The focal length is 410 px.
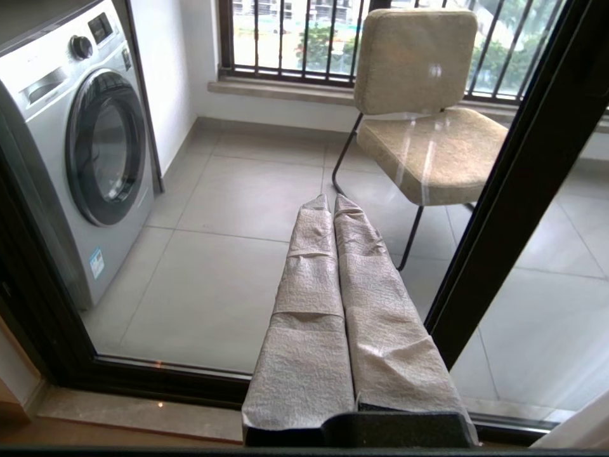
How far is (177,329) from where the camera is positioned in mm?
1372

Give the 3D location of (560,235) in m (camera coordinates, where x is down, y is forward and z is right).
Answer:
(0.032, 1.845, 1.137)

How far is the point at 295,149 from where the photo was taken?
7.168 feet

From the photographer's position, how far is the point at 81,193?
115.3 cm

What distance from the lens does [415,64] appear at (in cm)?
168.2

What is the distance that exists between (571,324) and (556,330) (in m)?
0.074

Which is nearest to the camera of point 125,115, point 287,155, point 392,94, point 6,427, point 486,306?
point 486,306

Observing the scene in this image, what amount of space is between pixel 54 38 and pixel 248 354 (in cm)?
103.1

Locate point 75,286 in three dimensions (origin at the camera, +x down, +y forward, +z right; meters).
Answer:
(0.177, 1.236, -0.692)

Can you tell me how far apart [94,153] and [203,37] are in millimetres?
1087

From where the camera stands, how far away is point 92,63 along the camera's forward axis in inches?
45.74

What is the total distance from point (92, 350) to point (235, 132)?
4.640ft

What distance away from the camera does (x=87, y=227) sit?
4.000ft

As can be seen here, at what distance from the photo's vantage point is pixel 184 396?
1159 mm

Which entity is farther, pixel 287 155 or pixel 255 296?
pixel 287 155

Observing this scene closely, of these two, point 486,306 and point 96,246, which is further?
point 96,246

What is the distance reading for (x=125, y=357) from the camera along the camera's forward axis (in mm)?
1280

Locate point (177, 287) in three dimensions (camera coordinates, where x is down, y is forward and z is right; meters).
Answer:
(0.220, 1.499, -0.460)

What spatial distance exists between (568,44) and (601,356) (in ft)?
4.375

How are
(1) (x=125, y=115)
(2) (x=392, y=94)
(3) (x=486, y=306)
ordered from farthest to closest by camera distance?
(2) (x=392, y=94), (1) (x=125, y=115), (3) (x=486, y=306)

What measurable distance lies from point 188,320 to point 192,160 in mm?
937

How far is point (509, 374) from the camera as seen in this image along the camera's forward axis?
1.341 m
